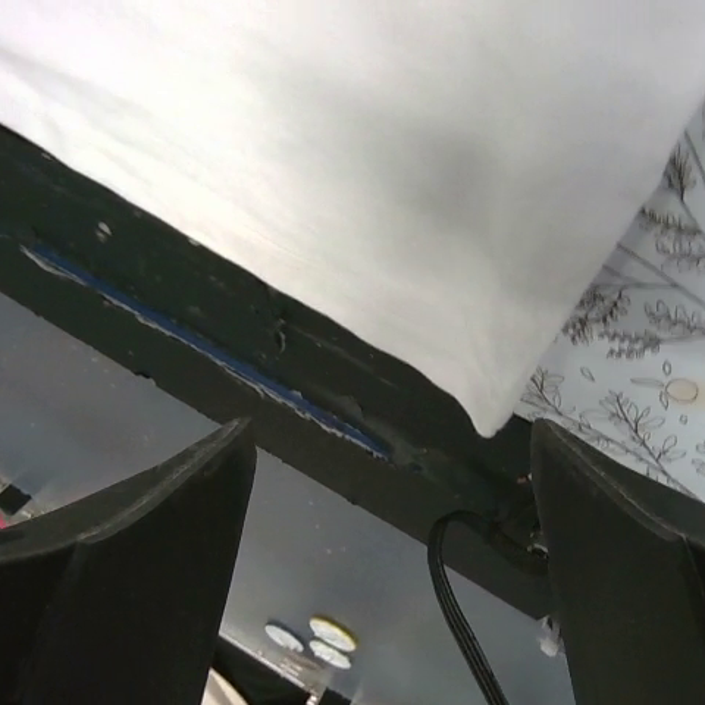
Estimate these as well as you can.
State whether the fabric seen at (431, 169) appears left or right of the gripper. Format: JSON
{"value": "right"}
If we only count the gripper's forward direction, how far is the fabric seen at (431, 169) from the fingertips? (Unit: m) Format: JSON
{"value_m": 0.062}
